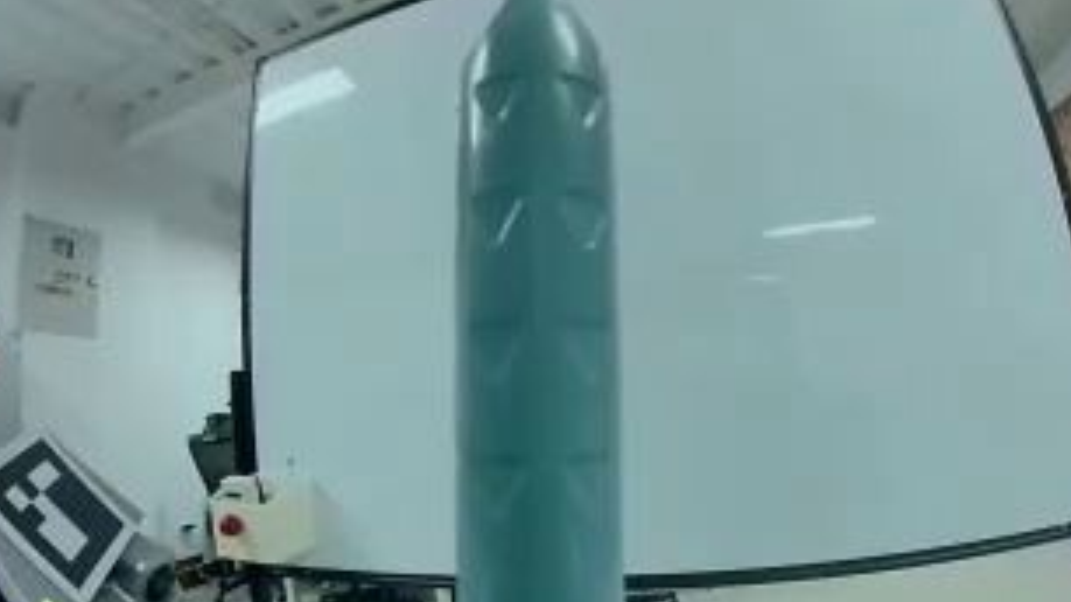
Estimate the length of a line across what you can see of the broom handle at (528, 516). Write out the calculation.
Real size ≈ 2.2 cm
Endpoints: (460, 516), (617, 516)
Apparent size = 617 - 460 = 157 px
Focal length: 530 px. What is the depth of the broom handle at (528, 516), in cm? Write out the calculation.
Distance from the camera = focal length × real size / apparent size = 530 × 2.2 / 157 = 7.4 cm
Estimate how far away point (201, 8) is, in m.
1.757
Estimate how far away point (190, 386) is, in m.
2.799
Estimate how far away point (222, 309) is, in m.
3.086
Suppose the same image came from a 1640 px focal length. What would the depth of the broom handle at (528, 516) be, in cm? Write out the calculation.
Distance from the camera = focal length × real size / apparent size = 1640 × 2.2 / 157 = 23.0 cm
